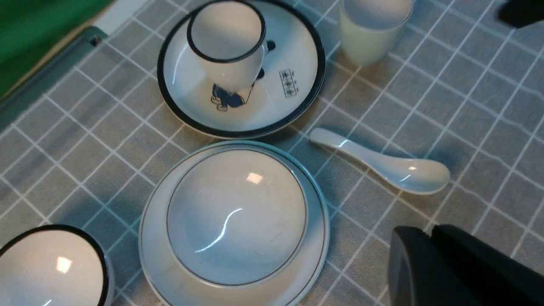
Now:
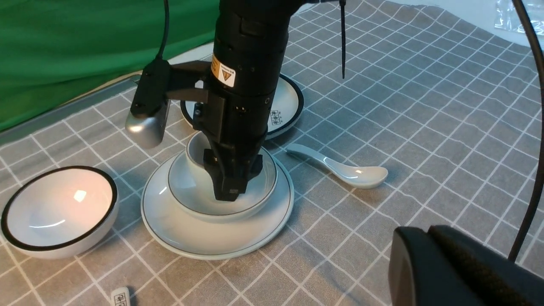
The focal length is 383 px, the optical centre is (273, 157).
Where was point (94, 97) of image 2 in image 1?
[43, 79]
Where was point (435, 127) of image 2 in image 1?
[503, 68]
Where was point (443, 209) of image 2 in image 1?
[514, 208]
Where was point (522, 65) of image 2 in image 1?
out of view
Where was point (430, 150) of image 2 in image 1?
[496, 112]
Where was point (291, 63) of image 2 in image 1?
out of view
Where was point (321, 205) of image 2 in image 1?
[363, 223]
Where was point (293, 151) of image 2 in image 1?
[319, 142]
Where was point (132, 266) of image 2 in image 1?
out of view
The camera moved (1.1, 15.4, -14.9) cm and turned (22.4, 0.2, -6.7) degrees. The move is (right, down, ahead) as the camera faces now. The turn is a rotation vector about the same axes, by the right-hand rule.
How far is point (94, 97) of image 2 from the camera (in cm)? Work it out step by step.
Same point in image 1: (43, 79)
Lens distortion: small
Without the rotation = (43, 79) rotated by (-22.4, -0.2, 6.7) degrees = (47, 204)
Parallax in y = 204 − 97 = 107 px
Pixels from centre = 204 − 157 = 47 px
Depth = (focal length × move down − pixels from centre × move ahead) / parallax = (383 × 15.4 − 47 × (-14.9)) / 107 = (5898.2 − (-700.3)) / 107 = 6598.5 / 107 = 61.7 cm
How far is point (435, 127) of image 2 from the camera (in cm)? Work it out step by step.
Same point in image 1: (503, 68)
Lens distortion: small
Without the rotation = (503, 68) rotated by (-22.4, -0.2, 6.7) degrees = (501, 247)
Parallax in y = 247 − 127 = 120 px
Pixels from centre = 247 − 157 = 90 px
Depth = (focal length × move down − pixels from centre × move ahead) / parallax = (383 × 15.4 − 90 × (-14.9)) / 120 = (5898.2 − (-1341)) / 120 = 7239.2 / 120 = 60.3 cm
